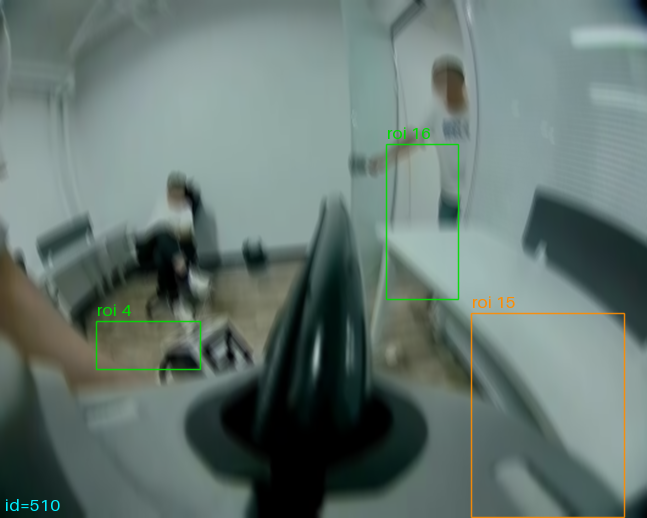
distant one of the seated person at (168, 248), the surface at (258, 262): surface at (258, 262)
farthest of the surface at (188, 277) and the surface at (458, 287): surface at (188, 277)
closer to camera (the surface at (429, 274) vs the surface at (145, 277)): surface at (429, 274)
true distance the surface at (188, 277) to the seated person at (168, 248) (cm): 25.3
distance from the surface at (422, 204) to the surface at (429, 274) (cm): 111.9
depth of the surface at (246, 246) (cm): 194.7
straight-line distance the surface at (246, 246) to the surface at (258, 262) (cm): 22.6
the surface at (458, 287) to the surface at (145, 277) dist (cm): 188.2
